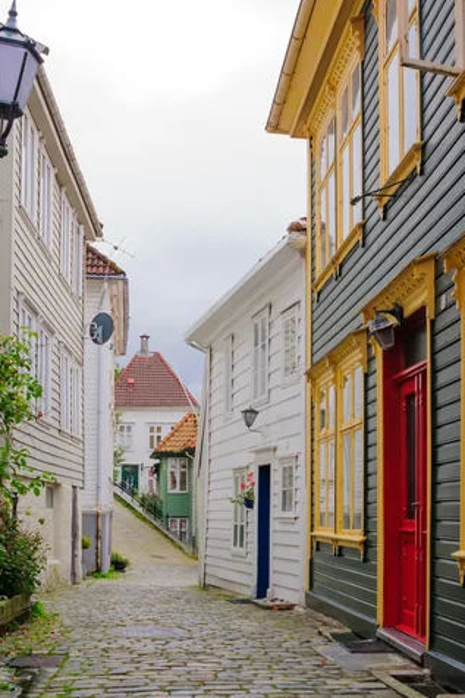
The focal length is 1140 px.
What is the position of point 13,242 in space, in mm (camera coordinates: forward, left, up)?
(15072, 2879, 1401)

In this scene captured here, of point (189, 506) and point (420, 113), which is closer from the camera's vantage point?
point (420, 113)

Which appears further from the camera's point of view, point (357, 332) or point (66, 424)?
point (66, 424)

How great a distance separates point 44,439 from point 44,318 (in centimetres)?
191

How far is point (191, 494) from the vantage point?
4914 cm

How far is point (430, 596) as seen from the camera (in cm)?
826

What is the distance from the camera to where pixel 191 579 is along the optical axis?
27.6 metres

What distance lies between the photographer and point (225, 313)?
20805mm

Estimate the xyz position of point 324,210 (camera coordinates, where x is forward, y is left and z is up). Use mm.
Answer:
(13964, -1131, 1697)

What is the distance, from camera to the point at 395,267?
9.90m

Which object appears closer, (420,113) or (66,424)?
(420,113)

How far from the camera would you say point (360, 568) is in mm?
11265

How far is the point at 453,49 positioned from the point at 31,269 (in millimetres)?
9806

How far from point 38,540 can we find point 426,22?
24.6ft

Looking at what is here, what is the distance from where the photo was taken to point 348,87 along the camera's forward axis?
12522 millimetres

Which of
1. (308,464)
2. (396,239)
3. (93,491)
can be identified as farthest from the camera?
(93,491)

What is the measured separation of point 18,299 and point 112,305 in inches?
644

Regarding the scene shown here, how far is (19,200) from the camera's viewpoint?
51.4 ft

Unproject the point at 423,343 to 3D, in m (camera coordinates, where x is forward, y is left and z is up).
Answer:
(9.40, -1.57, 0.04)

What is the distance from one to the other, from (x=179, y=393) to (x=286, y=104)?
50.8 metres

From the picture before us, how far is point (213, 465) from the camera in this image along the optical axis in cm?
2309

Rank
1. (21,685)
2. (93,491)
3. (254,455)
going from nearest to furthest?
1. (21,685)
2. (254,455)
3. (93,491)

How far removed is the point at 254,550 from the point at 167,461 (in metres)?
31.6
